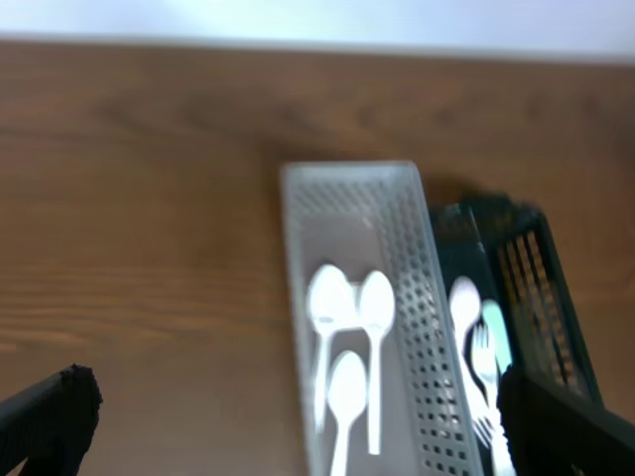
gripper advance to level with the green container at (536,286): 28.4 cm
the white container at (413,304) left or right of hand: right
the green container at (536,286) left/right of gripper: right
